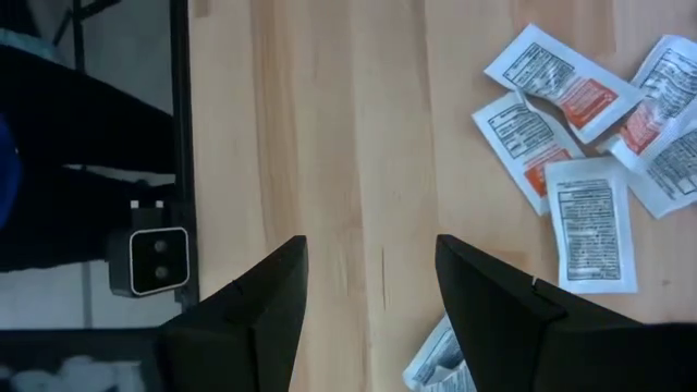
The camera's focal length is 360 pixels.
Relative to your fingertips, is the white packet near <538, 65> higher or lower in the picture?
higher
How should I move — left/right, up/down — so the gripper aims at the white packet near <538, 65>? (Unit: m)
0.086 meters right, 0.054 meters up
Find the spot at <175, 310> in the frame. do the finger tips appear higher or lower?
higher
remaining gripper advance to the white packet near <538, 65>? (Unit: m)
0.093 meters
